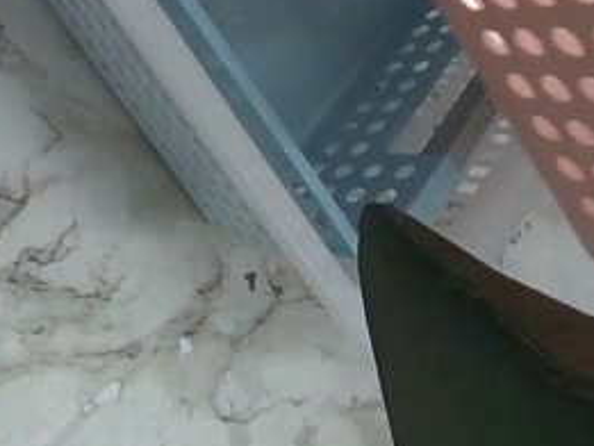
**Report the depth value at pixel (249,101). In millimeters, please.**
about 286 millimeters

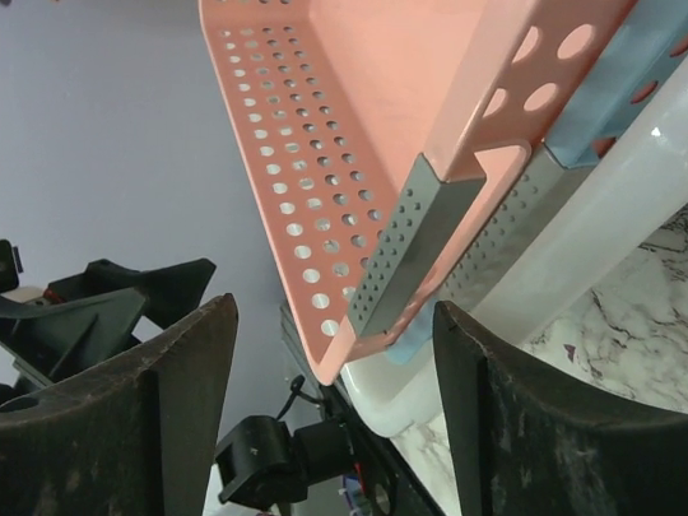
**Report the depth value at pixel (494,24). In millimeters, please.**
about 86 millimeters

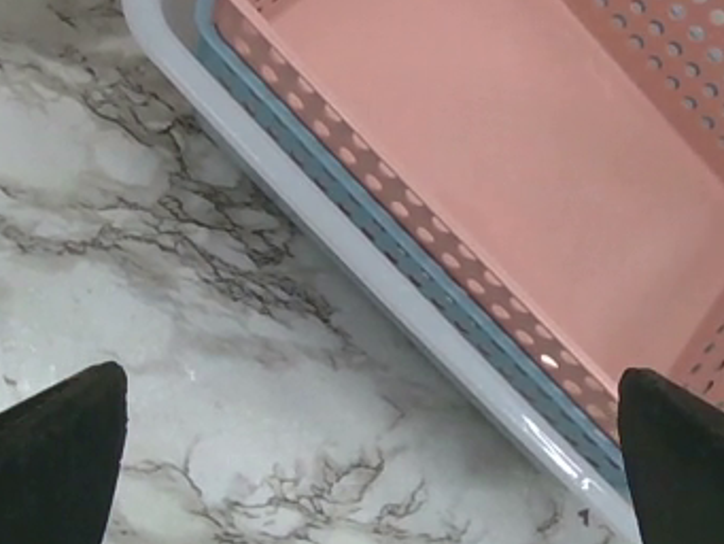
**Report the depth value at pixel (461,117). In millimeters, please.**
about 424 millimeters

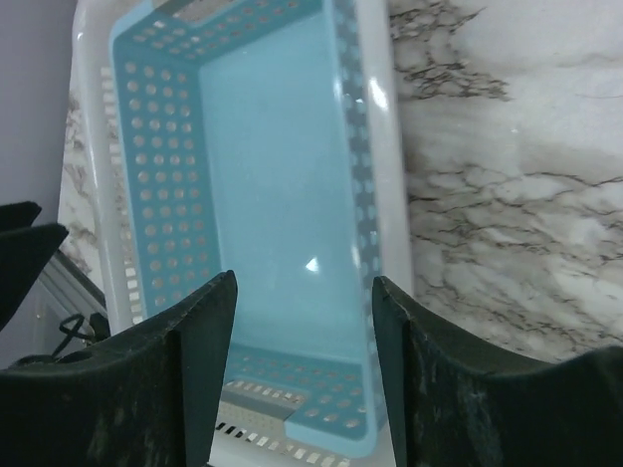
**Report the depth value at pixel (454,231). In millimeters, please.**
about 259 millimeters

